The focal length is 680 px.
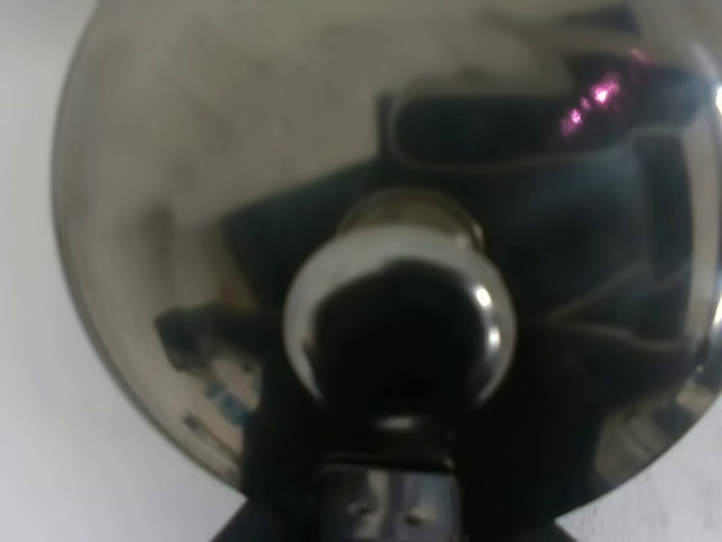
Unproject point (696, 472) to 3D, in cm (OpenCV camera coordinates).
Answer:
(8.7, 5.2, 18.2)

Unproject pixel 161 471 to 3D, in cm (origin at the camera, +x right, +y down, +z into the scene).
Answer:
(-5.9, 5.7, 20.0)

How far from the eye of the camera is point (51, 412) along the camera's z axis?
0.641ft

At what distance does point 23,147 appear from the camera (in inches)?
6.49

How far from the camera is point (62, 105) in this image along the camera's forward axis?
0.159m

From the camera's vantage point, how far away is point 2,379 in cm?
19.3

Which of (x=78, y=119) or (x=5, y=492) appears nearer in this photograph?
(x=78, y=119)

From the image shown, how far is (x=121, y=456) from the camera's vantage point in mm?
199

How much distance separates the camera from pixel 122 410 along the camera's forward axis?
19.3cm

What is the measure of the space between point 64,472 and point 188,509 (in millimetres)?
38

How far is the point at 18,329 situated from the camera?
18.5 cm

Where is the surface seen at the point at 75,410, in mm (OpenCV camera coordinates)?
(-82, 38, 194)

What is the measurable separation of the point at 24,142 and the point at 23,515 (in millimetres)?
118

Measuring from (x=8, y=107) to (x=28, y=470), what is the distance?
0.107m

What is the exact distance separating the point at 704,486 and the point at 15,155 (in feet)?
0.637

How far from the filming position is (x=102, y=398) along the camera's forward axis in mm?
192

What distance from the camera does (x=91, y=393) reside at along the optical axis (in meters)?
0.192

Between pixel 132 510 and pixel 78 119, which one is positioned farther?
pixel 132 510

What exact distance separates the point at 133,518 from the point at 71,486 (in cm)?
2.1

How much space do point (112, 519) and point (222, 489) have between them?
0.124 feet
